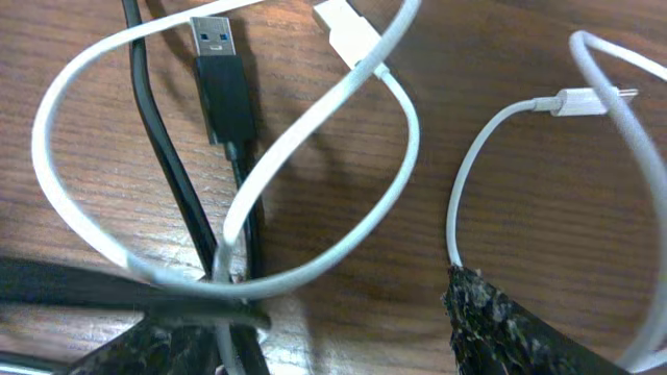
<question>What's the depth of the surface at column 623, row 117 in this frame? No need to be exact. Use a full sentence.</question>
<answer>The depth of the surface at column 623, row 117 is 5in.</answer>
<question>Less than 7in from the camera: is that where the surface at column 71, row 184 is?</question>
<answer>yes</answer>
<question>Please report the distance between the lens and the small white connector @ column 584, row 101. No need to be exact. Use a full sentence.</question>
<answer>The scene depth at the small white connector @ column 584, row 101 is 5in.</answer>
